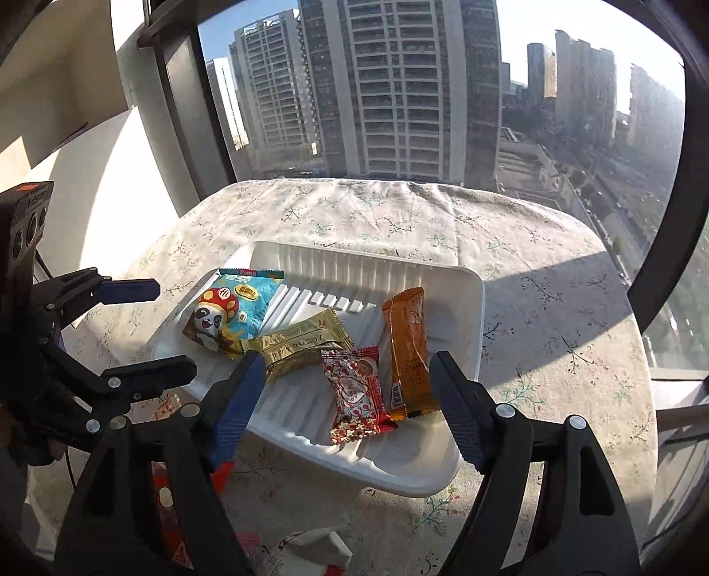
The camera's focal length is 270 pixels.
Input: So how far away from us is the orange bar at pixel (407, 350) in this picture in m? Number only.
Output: 0.186
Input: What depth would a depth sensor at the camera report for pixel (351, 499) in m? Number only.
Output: 0.134
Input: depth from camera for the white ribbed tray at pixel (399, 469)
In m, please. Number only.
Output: 0.142
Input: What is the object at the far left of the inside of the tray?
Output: It is a blue snack bag with a cartoon panda on it.
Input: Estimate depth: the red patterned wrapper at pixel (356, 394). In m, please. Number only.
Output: 0.174
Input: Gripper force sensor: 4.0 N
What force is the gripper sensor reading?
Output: The gripper force sensor reads 4.0 N.
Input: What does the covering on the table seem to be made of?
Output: Fabric
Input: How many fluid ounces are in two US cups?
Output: There are 16 US fluid ounces in two US cups.
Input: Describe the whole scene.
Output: A white tray holding a few wrapped snacks sits on a table with a patterned cloth, and more wrapped items lie in front of it. Black gripper fingers reach in from the bottom and left. Behind the table, large windows look out on tall buildings in bright sunlight.
